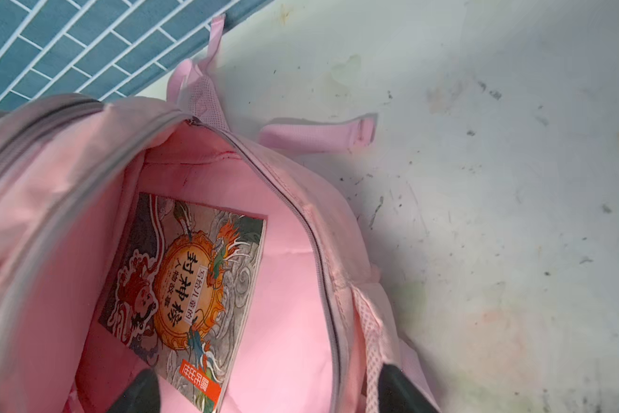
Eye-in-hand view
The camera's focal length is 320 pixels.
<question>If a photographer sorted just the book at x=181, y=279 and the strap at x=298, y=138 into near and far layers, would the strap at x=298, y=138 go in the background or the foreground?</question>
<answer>the background</answer>
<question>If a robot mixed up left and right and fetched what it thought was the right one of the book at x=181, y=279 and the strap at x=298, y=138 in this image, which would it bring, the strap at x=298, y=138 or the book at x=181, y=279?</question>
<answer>the book</answer>
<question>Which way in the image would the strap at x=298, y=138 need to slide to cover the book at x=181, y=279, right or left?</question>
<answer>left</answer>
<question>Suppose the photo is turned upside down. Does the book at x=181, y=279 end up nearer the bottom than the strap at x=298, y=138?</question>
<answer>no</answer>
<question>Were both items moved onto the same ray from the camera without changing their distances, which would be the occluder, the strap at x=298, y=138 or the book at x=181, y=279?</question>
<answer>the book</answer>
